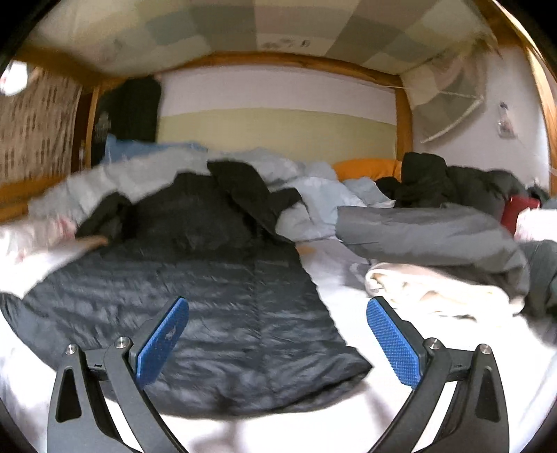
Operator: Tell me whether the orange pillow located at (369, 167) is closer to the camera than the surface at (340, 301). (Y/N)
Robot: N
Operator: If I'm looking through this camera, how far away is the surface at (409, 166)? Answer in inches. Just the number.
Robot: 23.9
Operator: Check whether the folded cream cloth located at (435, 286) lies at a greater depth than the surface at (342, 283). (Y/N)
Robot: N
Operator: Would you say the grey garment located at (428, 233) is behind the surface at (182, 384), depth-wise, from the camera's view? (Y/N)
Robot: Y
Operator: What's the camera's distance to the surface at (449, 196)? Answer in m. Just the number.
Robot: 0.461
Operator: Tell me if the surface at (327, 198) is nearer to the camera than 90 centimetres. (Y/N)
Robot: Y
